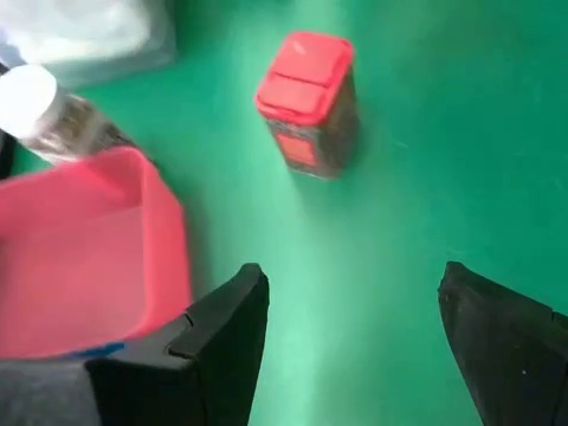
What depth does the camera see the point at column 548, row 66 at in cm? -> 29.0
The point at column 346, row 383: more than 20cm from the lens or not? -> yep
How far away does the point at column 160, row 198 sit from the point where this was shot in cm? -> 26.9
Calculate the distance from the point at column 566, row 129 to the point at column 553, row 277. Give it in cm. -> 11.5
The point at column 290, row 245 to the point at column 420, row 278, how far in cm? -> 9.6
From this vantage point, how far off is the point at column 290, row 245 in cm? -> 28.8
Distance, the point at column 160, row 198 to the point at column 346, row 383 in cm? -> 17.5
